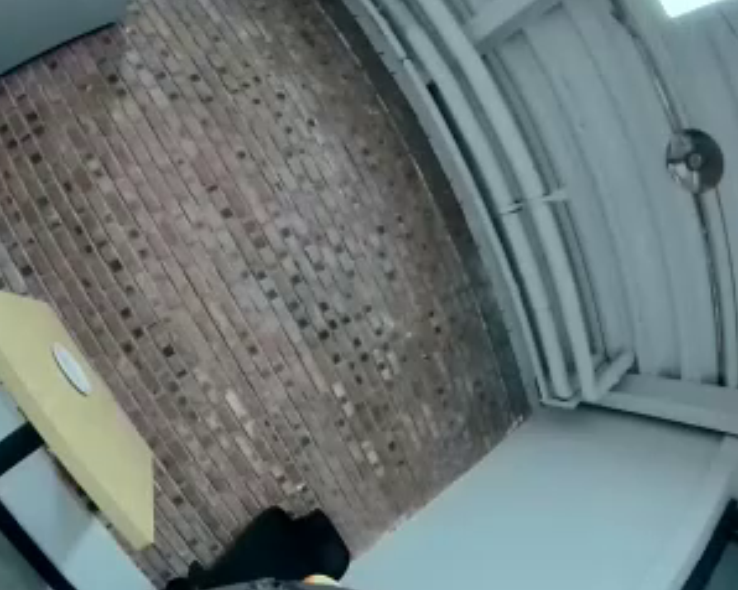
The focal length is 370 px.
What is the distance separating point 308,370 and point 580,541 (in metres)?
1.428

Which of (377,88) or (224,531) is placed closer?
(224,531)

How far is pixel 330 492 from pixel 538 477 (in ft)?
3.644

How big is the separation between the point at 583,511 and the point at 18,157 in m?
2.854

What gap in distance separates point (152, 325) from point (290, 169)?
0.891 m

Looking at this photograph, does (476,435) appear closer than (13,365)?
No

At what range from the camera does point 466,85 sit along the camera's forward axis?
1823mm

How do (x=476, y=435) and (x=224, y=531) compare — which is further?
(x=476, y=435)

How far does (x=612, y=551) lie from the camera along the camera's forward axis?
49.80 inches

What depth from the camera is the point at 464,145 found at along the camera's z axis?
196.5 cm

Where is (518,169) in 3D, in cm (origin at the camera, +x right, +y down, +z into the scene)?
(66.5, -56.2, 170.2)

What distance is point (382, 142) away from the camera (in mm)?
1906

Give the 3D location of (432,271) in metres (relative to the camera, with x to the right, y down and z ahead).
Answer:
(0.317, -0.121, 1.961)

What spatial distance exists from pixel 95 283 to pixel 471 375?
1860mm

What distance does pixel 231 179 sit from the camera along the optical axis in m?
1.495

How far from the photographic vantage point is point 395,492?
5.670 ft

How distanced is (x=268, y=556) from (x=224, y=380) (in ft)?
2.429

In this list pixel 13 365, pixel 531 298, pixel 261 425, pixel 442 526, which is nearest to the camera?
pixel 13 365

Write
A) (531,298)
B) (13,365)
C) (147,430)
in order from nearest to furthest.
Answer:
(13,365)
(147,430)
(531,298)

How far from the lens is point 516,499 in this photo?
5.590 feet

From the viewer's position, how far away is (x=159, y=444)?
3.960ft

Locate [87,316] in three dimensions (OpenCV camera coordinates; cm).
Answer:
(-102.3, 2.9, 114.3)

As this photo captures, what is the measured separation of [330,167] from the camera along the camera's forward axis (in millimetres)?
1737
